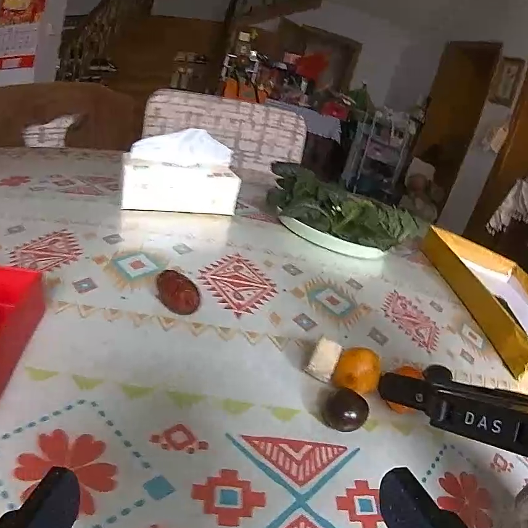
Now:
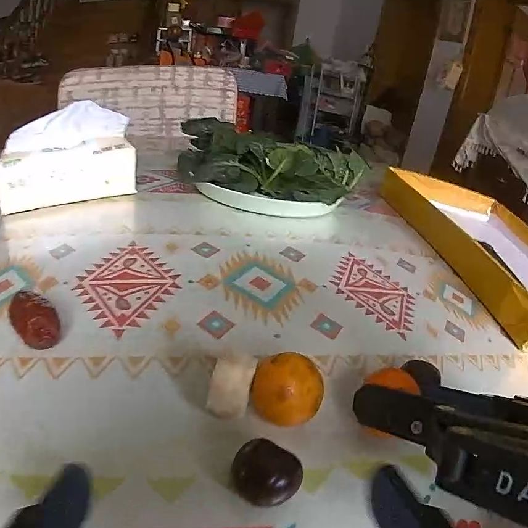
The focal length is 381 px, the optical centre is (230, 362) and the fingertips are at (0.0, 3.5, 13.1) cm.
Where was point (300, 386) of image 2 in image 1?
[367, 368]
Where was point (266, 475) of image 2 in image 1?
[346, 408]
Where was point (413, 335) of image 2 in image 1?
[436, 353]
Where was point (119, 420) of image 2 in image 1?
[245, 369]
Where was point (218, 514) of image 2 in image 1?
[313, 433]
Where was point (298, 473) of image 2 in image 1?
[365, 413]
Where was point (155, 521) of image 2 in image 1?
[273, 431]
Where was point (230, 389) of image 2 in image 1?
[328, 356]
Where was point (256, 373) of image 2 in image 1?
[340, 355]
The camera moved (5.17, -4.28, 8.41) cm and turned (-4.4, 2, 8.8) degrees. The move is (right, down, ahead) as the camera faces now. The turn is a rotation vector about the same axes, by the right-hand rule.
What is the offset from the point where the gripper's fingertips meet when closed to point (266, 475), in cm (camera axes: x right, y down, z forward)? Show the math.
Same point in image 1: (346, 408)
Lens distortion: small
Without the rotation = (346, 408) rotated by (4.4, -2, -8.8) degrees = (335, 361)
Parallax in y = 361 − 475 = -114 px
Pixels from centre = 361 − 362 = -1 px
Depth = (focal length × move down − pixels from centre × move ahead) / parallax = (381 × (-4.28) − (-1) × 8.41) / (-114) = (-1630.68 − (-8.41)) / (-114) = -1622.27 / (-114) = 14.2 cm
Right of the camera ≈ 1.4 cm
Down from the camera ≈ 4.4 cm
From the fingertips = (right, down, depth) − fingertips = (1.4, 4.4, 14.2) − (0.0, 3.5, 13.1) = (1.4, 0.9, 1.1) cm
Between the fingers? maybe
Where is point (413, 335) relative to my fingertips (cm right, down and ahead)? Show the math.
Same point in image 1: (436, 353)
Lens distortion: too large to triangulate
Depth ≈ 24.3 cm
Right of the camera ≈ 12.8 cm
Down from the camera ≈ -1.9 cm
From the fingertips = (right, down, depth) − fingertips = (12.8, -1.9, 24.3) − (0.0, 3.5, 13.1) = (12.8, -5.4, 11.2) cm
Between the fingers? no
